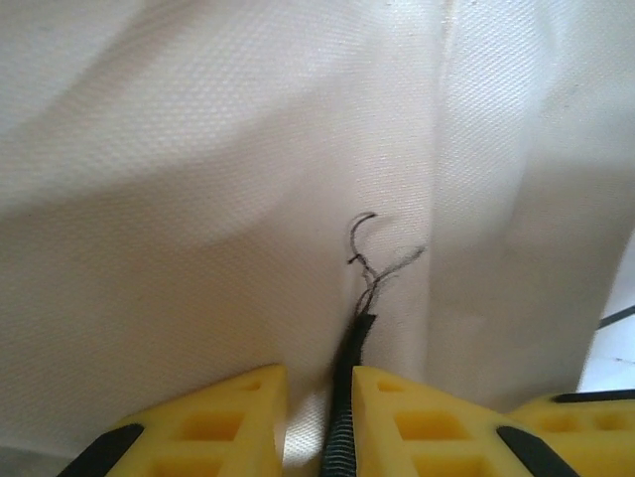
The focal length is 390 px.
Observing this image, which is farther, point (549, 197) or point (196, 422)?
point (549, 197)

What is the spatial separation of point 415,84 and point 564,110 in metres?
0.05

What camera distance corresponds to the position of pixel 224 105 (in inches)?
2.58

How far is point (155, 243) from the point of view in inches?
2.68

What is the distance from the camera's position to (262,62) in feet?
0.22

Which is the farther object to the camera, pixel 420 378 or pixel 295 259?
pixel 420 378

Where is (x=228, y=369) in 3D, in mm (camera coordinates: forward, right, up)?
(83, -18, -27)

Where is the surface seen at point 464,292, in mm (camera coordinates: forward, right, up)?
(116, 44, -15)

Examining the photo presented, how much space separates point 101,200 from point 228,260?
2.4 cm

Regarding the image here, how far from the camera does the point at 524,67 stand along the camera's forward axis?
0.315ft

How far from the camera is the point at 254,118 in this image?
0.227 feet

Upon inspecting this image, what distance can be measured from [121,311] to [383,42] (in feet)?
0.24

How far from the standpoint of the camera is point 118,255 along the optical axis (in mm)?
66

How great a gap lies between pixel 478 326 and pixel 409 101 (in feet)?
0.24

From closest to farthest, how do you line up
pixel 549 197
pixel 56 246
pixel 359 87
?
pixel 56 246 → pixel 359 87 → pixel 549 197

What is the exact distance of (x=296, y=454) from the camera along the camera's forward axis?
0.317ft

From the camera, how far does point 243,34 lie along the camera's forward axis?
0.06m

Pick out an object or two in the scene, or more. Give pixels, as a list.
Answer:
- black pull cord (355, 333)
